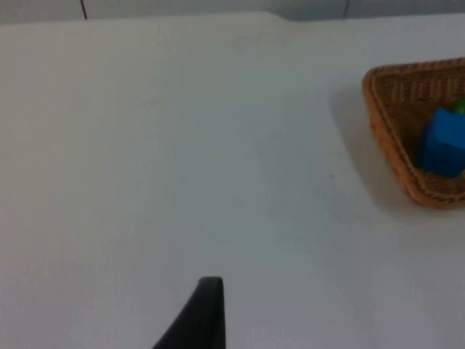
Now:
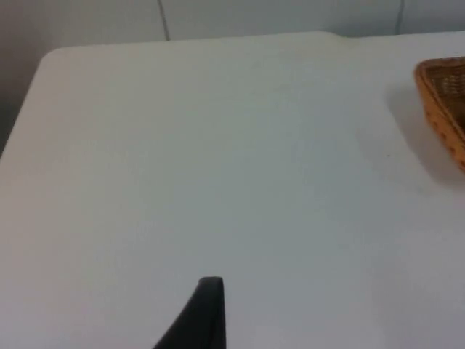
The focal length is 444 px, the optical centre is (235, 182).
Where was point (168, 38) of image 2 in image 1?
[86, 16]
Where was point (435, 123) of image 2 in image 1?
[381, 140]
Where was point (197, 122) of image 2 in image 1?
[123, 131]
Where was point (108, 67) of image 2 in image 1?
[13, 54]
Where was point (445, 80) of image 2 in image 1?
[395, 88]
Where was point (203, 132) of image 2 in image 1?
[130, 145]
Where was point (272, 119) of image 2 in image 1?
[209, 128]
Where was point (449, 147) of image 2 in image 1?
[394, 170]
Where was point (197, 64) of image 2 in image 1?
[122, 52]
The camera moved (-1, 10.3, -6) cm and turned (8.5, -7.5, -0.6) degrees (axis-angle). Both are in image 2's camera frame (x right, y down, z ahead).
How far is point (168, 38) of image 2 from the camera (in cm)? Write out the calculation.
In image 1: (86, 16)
Lens distortion: small
With the camera's turn undone = (86, 16) rotated by (-8.5, 7.5, 0.6) degrees = (154, 91)
Disparity in y = 91 - 38 = 53 px
Pixels from centre = 91 - 182 = -91 px
Depth = (focal length * move down - pixels from centre * move ahead) / disparity = (444 * 10.3 - (-91) * (-6)) / 53 = (4573.2 - 546) / 53 = 4027.2 / 53 = 76.0 cm
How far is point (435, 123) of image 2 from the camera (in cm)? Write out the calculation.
In image 1: (381, 140)
Lens distortion: small
With the camera's turn undone = (381, 140) rotated by (-8.5, 7.5, 0.6) degrees = (448, 208)
Disparity in y = 208 - 123 = 85 px
Pixels from centre = 208 - 182 = 26 px
Depth = (focal length * move down - pixels from centre * move ahead) / disparity = (444 * 10.3 - 26 * (-6)) / 85 = (4573.2 - (-156)) / 85 = 4729.2 / 85 = 55.6 cm
